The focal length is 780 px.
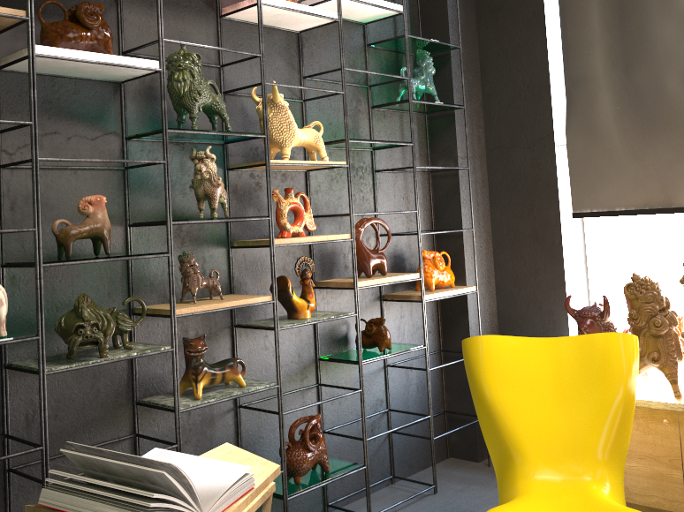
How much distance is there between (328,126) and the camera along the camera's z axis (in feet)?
12.6

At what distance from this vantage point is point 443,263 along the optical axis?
4177 mm

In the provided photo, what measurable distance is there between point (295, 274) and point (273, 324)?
41 centimetres

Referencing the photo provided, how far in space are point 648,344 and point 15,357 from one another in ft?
8.17

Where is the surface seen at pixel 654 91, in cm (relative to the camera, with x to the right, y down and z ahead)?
(156, -82, 387)

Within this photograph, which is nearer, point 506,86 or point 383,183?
point 383,183

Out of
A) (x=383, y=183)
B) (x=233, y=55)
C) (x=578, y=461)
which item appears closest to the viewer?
(x=578, y=461)

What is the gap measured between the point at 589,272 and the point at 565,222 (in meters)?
0.37

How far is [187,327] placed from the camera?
3.20 m

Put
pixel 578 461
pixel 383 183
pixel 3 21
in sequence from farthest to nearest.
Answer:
pixel 383 183 → pixel 578 461 → pixel 3 21

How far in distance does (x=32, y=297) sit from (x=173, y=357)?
532 millimetres

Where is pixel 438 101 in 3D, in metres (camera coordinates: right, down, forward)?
(0.53, -0.84, 4.20)

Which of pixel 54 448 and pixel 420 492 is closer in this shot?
pixel 54 448

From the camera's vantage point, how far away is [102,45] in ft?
8.80

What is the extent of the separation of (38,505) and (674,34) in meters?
3.41

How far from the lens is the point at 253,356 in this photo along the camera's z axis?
11.4 ft

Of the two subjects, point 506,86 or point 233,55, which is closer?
point 233,55

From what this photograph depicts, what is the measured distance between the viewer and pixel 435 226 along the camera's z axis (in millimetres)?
4485

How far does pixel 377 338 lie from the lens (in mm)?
3788

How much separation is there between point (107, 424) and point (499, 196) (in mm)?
2572

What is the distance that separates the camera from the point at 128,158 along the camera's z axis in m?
2.98

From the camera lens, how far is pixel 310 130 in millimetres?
3458

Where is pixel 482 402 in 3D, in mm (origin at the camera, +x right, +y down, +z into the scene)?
(523, 541, 3011)
